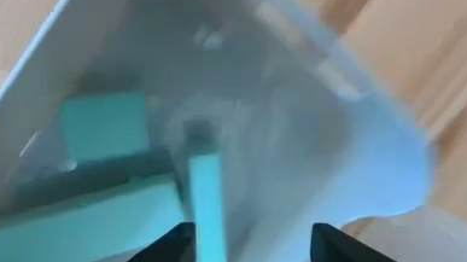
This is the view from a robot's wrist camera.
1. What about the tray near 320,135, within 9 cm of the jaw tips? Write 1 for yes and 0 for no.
0
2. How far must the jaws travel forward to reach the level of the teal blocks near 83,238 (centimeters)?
Approximately 7.8 cm.
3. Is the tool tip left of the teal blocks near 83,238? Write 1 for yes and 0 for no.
0
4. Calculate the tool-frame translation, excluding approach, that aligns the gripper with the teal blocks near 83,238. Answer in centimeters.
Left by 8.2 cm and down by 4.2 cm.
